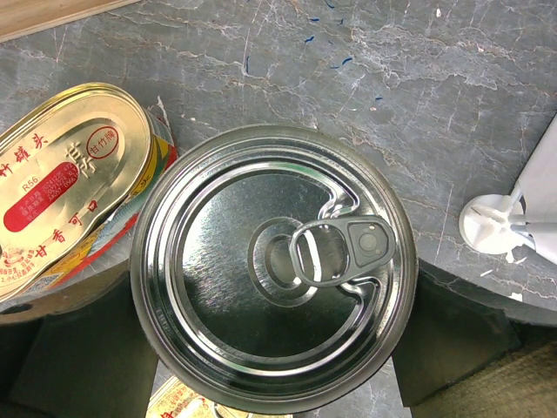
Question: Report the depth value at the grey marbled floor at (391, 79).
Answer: 21.4 centimetres

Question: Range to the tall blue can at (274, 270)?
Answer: 10.5 centimetres

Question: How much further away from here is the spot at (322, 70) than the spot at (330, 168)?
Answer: 11.5 centimetres

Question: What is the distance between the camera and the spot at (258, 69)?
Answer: 21.9 centimetres

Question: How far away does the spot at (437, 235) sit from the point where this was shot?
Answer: 20.8 centimetres

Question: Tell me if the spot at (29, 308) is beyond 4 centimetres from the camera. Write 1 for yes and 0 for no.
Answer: 1

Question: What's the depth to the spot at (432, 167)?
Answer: 21.0 centimetres

